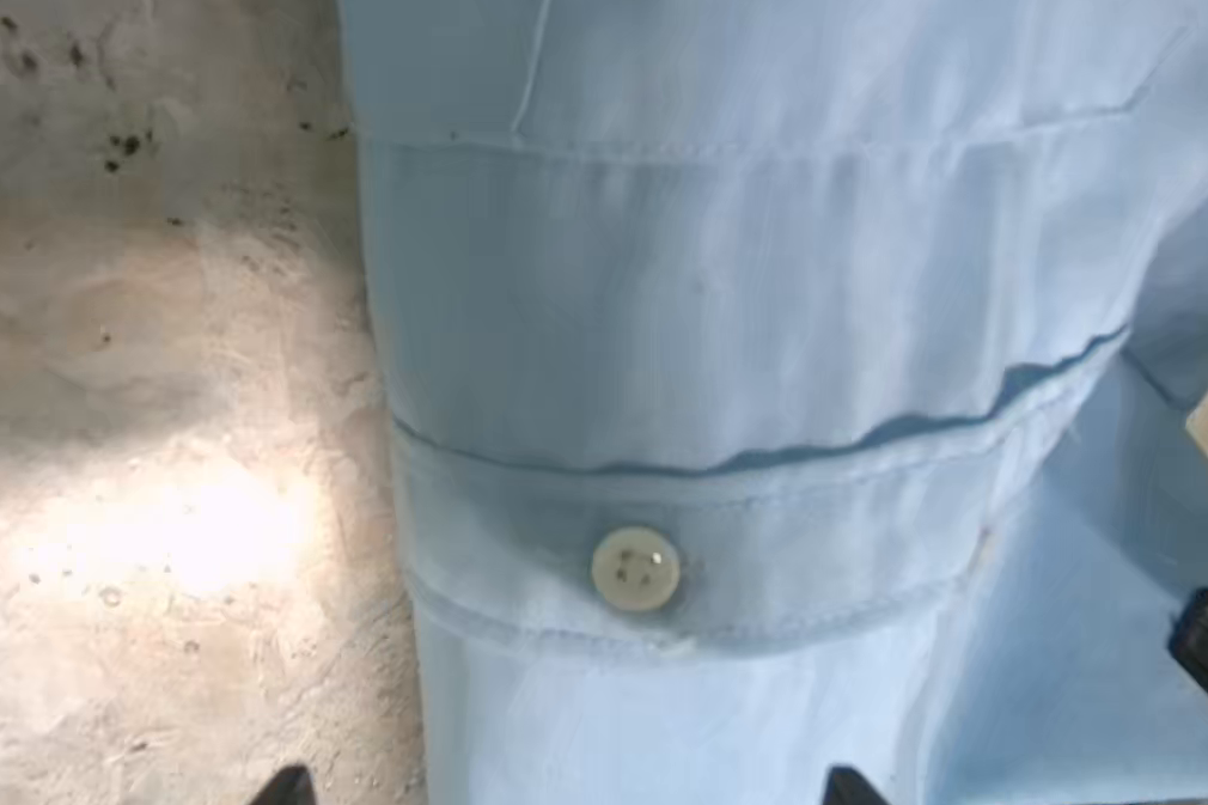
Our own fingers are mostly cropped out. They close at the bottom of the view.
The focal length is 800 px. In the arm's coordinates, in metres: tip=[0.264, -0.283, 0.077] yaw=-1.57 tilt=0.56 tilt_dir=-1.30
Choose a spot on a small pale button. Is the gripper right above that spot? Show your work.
Small pale button: pixel (635, 566)
Spot straight below the gripper: (439, 625)
Gap right in the image ≈ 0.021 m
Gap up in the image ≈ 0.014 m
Image right, in the arm's axes = (cos(yaw), sin(yaw)) = (cos(-1.57), sin(-1.57)) = (0.001, -1.000)
Image up, in the arm's axes = (-sin(yaw), cos(yaw)) = (1.000, 0.001)
Move = gap right × image right + gap up × image up = 0.021 × (0.001, -1.000) + 0.014 × (1.000, 0.001) = (0.014, -0.021) m
Goal = tip + move = (0.264, -0.283) + (0.014, -0.021) = (0.278, -0.304) m
Distance to move = √(0.014² + (-0.021)²) = 0.025 m
Lined up (within 0.02 m)? 0.025 ≥ 0.02, so no
